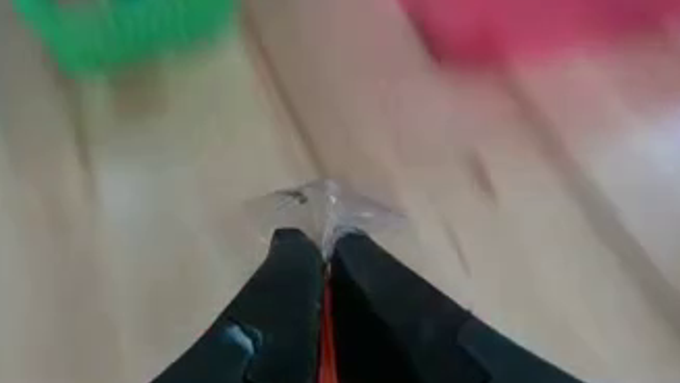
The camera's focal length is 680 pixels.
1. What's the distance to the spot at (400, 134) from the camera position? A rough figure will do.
34 centimeters
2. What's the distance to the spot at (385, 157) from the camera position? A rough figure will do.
33 centimeters
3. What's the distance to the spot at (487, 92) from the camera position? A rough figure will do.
35 centimeters
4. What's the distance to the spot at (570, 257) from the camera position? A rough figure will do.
31 centimeters
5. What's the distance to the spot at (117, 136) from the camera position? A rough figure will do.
32 centimeters
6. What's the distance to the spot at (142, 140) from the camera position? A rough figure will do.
32 centimeters
